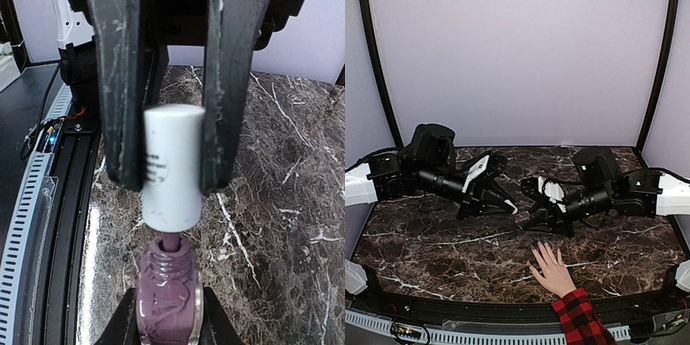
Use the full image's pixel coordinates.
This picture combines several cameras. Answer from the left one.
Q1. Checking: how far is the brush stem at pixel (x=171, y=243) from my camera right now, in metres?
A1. About 0.068 metres.

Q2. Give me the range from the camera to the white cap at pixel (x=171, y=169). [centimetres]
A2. About 5.5 centimetres.

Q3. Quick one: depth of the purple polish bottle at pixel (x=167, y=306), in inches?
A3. About 2.5 inches.

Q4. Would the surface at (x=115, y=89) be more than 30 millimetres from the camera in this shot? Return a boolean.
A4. True

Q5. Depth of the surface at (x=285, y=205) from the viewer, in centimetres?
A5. About 37.3 centimetres.

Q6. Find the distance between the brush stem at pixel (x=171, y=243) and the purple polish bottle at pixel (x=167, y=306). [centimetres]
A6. About 1.9 centimetres.

